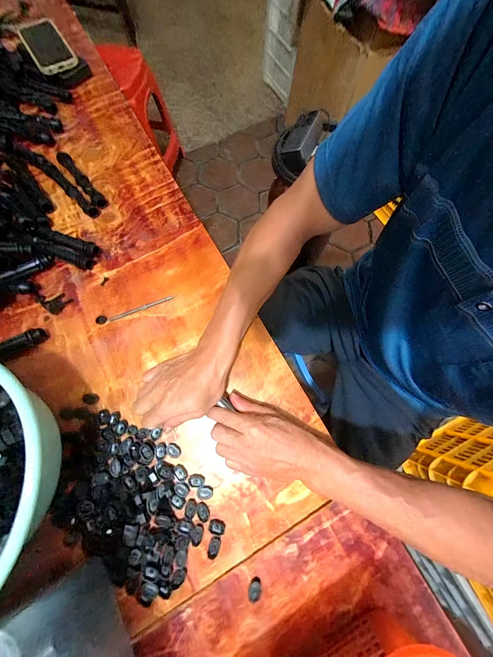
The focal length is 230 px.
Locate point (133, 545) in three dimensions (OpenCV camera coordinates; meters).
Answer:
(-0.143, 0.274, 0.290)

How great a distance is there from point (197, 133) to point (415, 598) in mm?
1863

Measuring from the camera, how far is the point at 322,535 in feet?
1.004

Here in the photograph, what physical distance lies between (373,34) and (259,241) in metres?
0.961

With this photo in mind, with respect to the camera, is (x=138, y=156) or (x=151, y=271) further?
(x=138, y=156)

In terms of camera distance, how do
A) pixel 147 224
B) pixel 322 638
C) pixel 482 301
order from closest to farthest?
pixel 482 301 < pixel 322 638 < pixel 147 224

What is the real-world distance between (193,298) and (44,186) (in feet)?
1.241

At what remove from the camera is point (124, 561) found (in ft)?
0.935

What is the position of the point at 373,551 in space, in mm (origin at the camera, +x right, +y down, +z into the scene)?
(167, 293, 301)

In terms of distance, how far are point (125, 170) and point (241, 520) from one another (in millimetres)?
639

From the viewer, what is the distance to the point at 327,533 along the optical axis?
30.7 cm

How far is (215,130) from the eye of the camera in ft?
4.516

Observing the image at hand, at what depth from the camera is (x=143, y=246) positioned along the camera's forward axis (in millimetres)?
418

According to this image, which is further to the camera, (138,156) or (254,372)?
(138,156)

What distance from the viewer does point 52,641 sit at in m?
0.198

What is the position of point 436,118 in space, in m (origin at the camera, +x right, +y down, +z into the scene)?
(0.142, -0.157, 0.171)

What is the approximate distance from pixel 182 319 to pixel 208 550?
0.319 m

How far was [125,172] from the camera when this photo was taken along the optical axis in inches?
18.01

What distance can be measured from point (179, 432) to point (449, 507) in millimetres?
332

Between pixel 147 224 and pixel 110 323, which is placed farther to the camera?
pixel 147 224

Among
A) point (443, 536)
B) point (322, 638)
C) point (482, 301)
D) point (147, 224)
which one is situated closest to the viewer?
point (482, 301)

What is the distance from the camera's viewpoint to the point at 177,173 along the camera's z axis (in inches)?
47.84

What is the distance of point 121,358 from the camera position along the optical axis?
362mm
